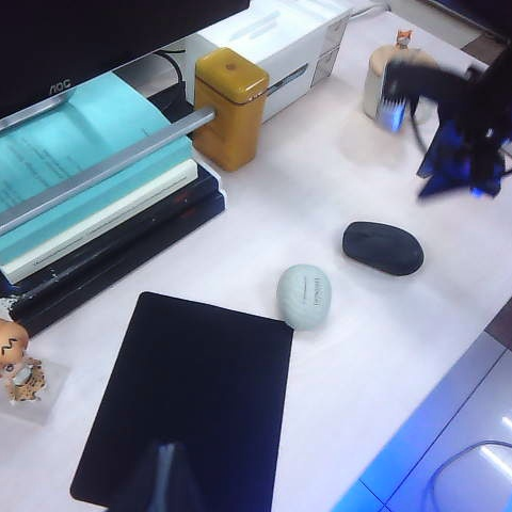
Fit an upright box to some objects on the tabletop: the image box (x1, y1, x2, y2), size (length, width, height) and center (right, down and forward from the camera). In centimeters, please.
- white oval object: [277, 265, 332, 331]; [6.3, 5.4, 5.1]; [5.1, 5.1, 54.6] cm
- black computer mouse: [342, 222, 423, 276]; [9.4, 5.8, 3.1]; [15.3, -0.7, 61.7] cm

